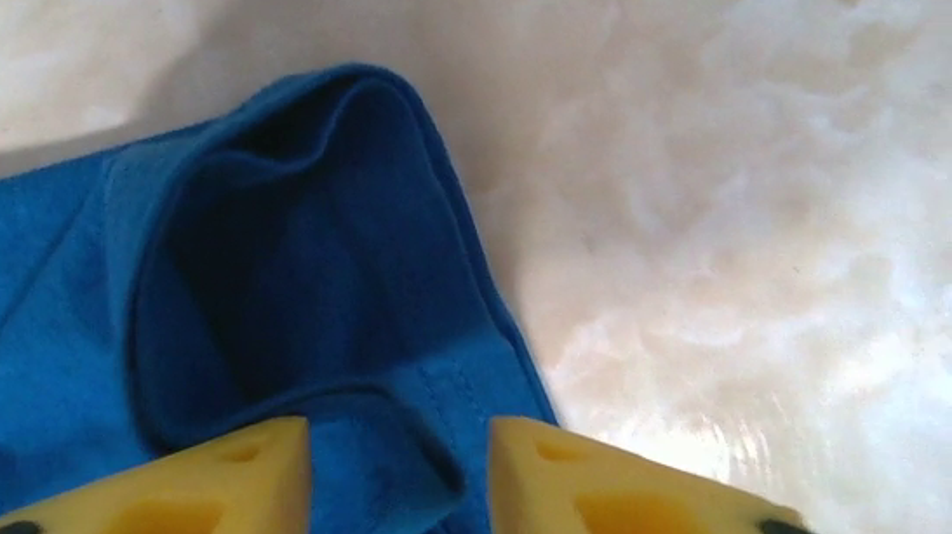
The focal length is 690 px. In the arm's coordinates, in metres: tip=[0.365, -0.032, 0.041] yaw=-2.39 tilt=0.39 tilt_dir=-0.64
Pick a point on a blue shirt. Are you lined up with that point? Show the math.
Blue shirt: pixel (14, 324)
Going straight down, the gripper lands at: (408, 394)
Error right in the image ≈ -0.068 m
Error up in the image ≈ 0.011 m
Image right, in the arm's axes = (cos(yaw), sin(yaw)) = (cos(-2.39), sin(-2.39)) = (-0.731, -0.683)
Image up, in the arm's axes = (-sin(yaw), cos(yaw)) = (0.683, -0.731)
Move = error right × image right + error up × image up = -0.068 × (-0.731, -0.683) + 0.011 × (0.683, -0.731) = (0.057, 0.038) m
Goal = tip + move = (0.365, -0.032) + (0.057, 0.038) = (0.422, 0.006) m
Length of the move = √(0.057² + 0.038²) = 0.069 m
Lined up (within 0.02 m)? 0.069 ≥ 0.02, so no
